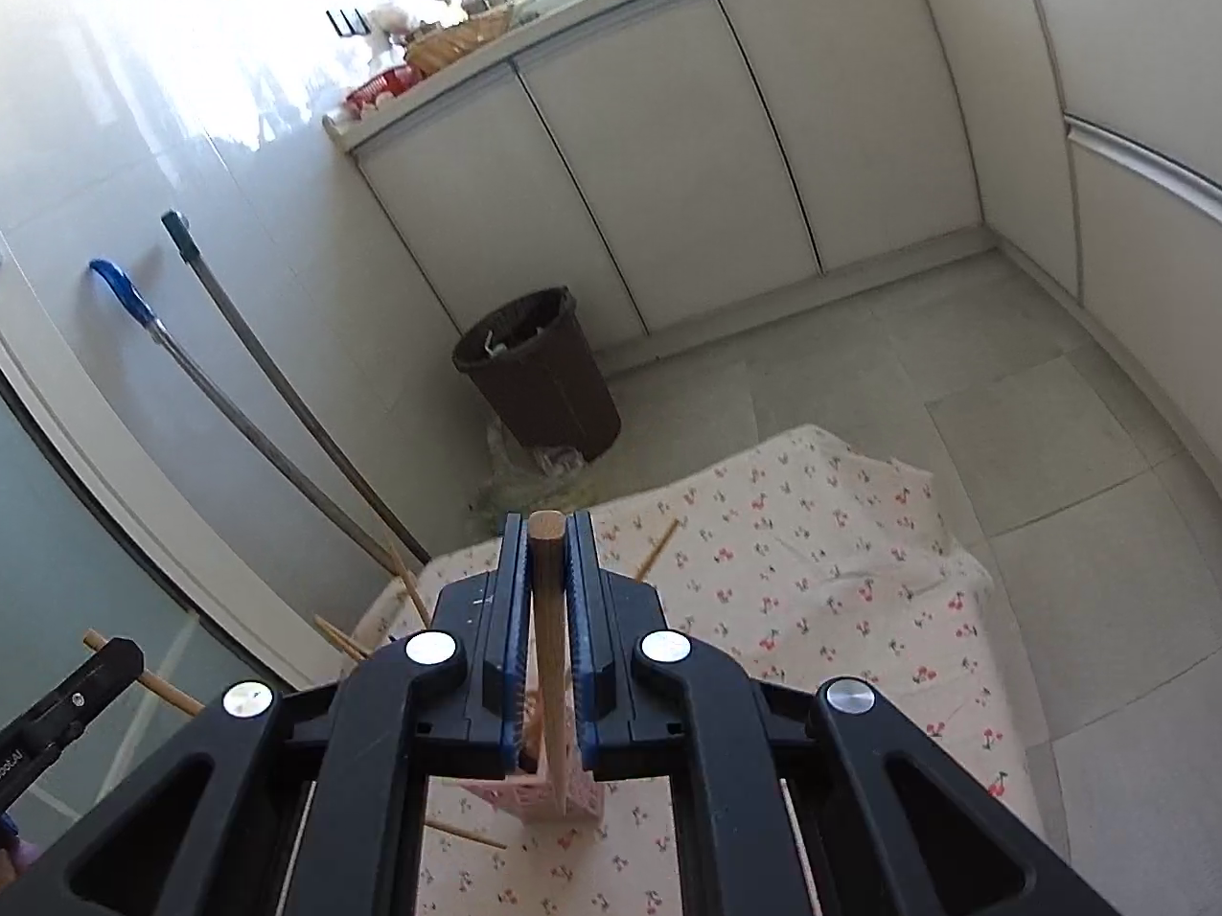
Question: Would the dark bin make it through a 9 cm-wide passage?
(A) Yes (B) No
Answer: B

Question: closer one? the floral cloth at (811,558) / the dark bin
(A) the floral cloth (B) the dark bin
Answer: A

